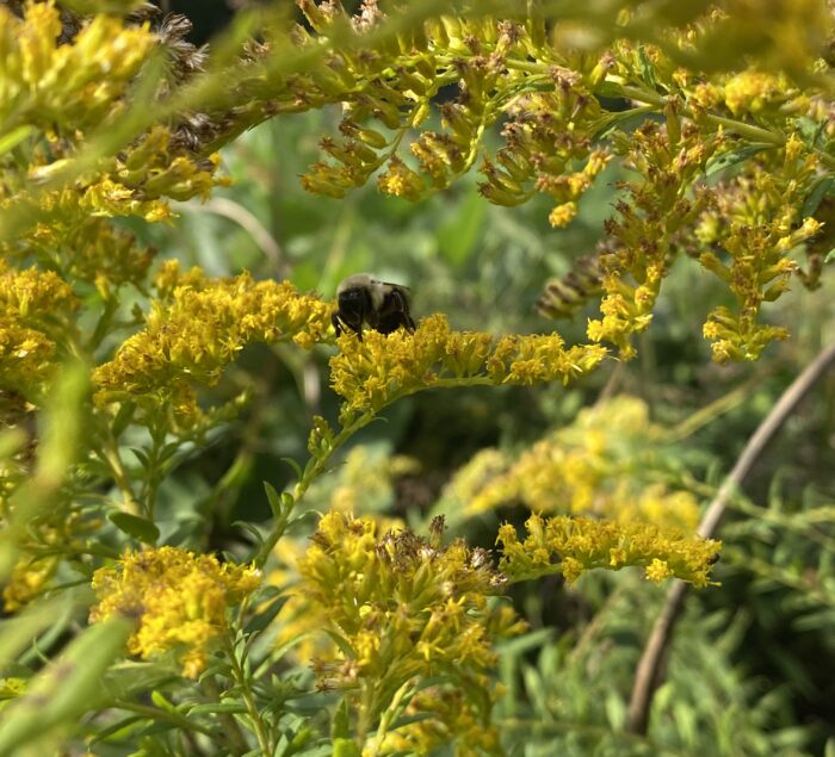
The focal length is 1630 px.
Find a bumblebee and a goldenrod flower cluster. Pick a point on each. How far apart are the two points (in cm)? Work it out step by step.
Bumblebee: at (371, 305), depth ≈ 32.4 cm
Goldenrod flower cluster: at (447, 363), depth ≈ 30.2 cm
Difference in the image plane ≈ 1.9 cm
Depth difference = 32.4 - 30.2 = 2.2 cm
Total distance = √(difference in the image plane² + depth difference²) = √(1.9² + 2.2²) = 2.9 cm
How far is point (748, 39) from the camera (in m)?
0.195
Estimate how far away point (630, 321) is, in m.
0.297
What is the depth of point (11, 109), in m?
0.232
